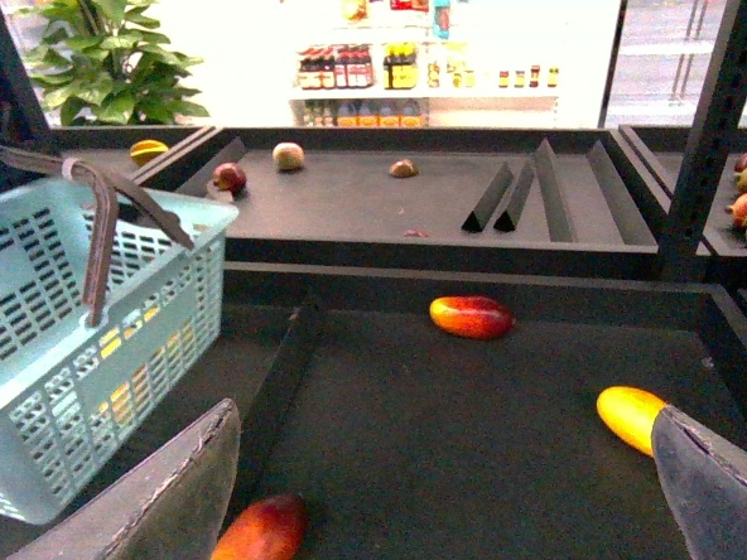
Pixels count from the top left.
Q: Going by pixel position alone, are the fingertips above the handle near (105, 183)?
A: No.
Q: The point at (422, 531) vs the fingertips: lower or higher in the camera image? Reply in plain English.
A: The point at (422, 531) is lower in the camera image.
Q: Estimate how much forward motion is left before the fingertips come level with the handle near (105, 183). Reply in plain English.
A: Roughly 13.0 inches.
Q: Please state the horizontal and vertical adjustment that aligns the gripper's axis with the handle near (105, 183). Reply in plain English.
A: The gripper should go 10.1 inches left and 1.8 inches down.
